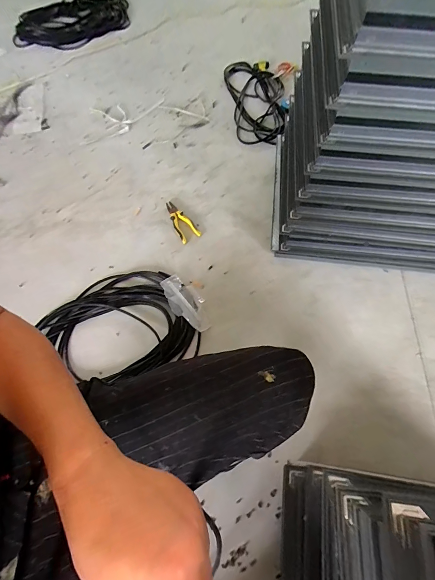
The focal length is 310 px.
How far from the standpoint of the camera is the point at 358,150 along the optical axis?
665 mm

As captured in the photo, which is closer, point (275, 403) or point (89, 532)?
point (89, 532)

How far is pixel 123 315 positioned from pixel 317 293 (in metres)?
0.623

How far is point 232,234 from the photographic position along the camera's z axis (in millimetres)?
1101

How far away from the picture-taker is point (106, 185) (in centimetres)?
117.9

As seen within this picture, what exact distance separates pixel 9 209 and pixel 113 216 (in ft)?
1.162

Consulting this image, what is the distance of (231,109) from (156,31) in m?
0.725

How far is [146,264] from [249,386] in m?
0.741

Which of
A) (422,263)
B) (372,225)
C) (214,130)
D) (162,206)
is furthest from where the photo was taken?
(214,130)

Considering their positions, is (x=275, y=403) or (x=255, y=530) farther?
(x=255, y=530)

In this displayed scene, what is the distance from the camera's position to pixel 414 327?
0.955m

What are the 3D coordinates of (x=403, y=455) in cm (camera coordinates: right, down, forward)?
(47.0, 41.9, 79.3)

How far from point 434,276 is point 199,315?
790 millimetres

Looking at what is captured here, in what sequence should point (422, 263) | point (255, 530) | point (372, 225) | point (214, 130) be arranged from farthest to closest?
point (214, 130) > point (422, 263) > point (372, 225) > point (255, 530)

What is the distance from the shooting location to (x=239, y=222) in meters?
1.132

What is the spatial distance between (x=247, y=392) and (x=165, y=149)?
1.150 m

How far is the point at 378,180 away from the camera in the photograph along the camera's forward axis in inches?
28.84

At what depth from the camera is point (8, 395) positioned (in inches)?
10.32

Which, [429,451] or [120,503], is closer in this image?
[120,503]

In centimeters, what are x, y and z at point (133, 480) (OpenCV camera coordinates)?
(-5.8, 13.2, 21.7)

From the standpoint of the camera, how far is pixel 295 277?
40.94 inches

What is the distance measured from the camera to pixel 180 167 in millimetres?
1259

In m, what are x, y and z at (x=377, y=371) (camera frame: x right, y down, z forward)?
(0.461, 0.236, 0.903)
